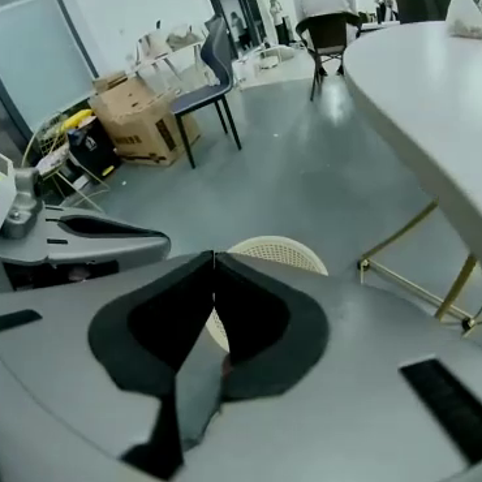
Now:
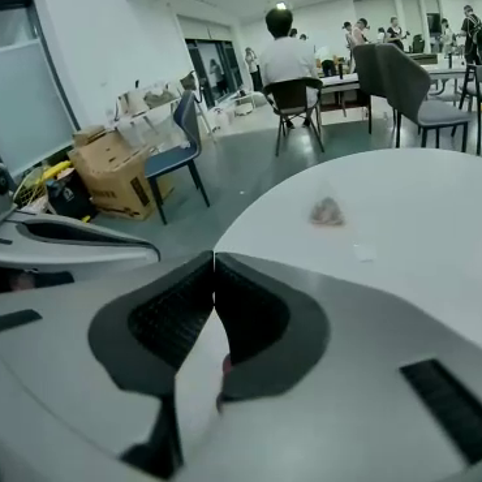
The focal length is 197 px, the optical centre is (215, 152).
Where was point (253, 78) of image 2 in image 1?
[278, 31]
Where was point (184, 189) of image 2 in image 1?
[212, 134]
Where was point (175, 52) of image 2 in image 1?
out of view
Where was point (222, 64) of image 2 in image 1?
[244, 16]
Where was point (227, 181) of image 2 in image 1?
[258, 126]
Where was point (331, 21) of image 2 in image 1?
out of view
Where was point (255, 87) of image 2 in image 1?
[281, 41]
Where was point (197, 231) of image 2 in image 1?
[228, 173]
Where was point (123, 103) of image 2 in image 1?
[144, 46]
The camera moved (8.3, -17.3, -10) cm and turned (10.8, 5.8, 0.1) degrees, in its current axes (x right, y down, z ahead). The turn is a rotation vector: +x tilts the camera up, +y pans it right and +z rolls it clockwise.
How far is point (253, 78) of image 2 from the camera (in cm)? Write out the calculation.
Match in image 1: (278, 31)
Lens distortion: too large to triangulate
Estimated depth ~ 577.2 cm
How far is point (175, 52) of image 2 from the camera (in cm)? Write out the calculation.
Match in image 1: out of view, so can't triangulate
Estimated depth ~ 329.5 cm
